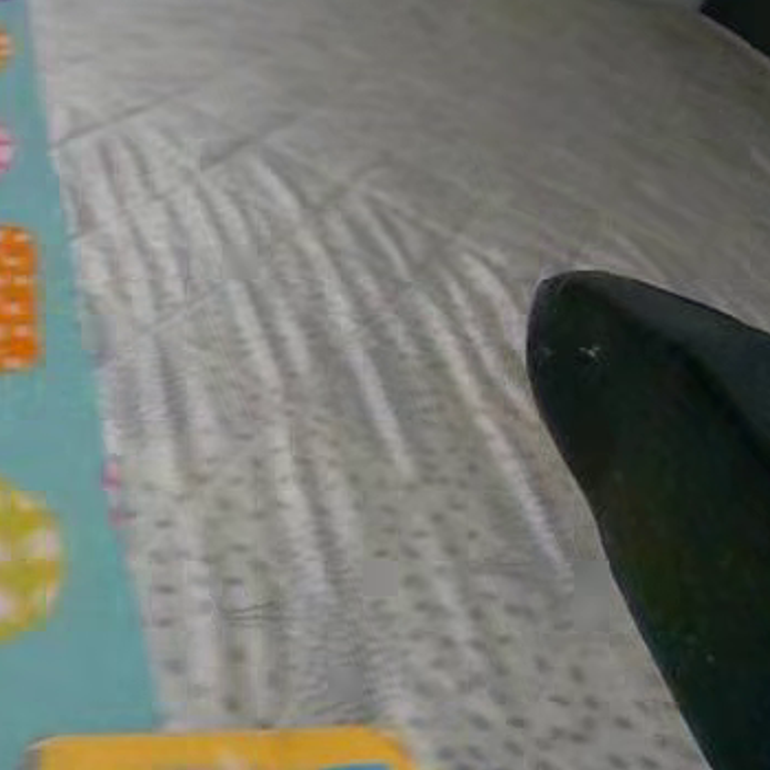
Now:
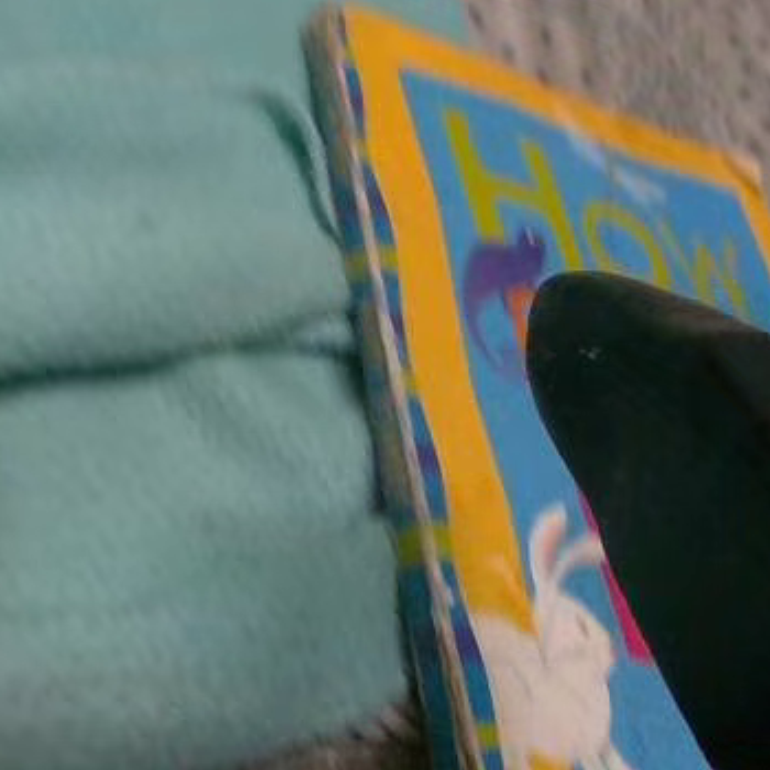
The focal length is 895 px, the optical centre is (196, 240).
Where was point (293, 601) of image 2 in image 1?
out of view
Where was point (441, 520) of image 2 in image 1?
out of view
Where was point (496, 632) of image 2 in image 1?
out of view
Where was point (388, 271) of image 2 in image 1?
out of view
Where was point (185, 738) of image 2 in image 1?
out of view
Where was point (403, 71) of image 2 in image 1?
out of view
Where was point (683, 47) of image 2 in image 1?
[365, 607]
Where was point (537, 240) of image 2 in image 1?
out of view
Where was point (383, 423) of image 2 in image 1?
out of view
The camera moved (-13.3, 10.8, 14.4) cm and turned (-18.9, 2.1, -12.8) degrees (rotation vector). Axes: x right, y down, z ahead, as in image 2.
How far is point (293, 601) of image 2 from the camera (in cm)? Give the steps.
In image 1: out of view, so can't triangulate
Estimated depth ≈ 13.6 cm
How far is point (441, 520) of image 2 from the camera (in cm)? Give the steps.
In image 1: out of view, so can't triangulate
Estimated depth ≈ 15.0 cm
